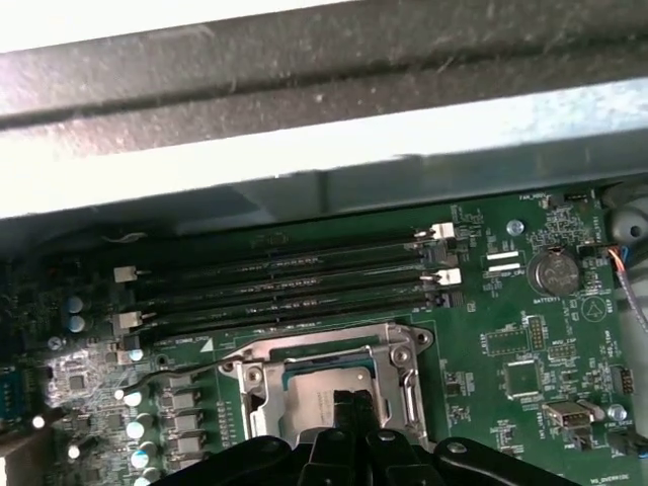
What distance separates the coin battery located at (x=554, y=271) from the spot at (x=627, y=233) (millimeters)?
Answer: about 57 millimeters
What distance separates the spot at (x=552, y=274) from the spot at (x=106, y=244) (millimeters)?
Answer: about 208 millimeters
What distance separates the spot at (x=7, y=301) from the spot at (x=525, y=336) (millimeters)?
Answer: about 254 millimeters
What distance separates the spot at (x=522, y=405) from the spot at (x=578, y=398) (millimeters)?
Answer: about 27 millimeters
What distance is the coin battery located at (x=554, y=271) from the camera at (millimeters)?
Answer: about 187 millimeters
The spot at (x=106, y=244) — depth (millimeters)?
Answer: about 184 millimeters
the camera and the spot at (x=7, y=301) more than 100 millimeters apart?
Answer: yes
